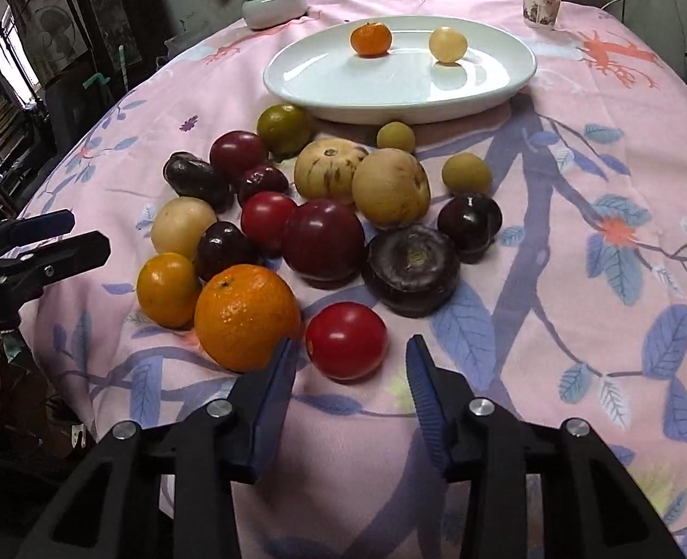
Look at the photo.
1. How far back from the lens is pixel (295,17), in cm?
51.1 centimeters.
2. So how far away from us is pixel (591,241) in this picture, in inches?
5.6 inches.
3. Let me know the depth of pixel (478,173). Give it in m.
0.165 meters.
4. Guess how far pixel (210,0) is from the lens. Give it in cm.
107.4 centimeters.
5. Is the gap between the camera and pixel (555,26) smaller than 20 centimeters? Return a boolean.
False
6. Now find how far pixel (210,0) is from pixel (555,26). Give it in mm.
1539 millimeters.
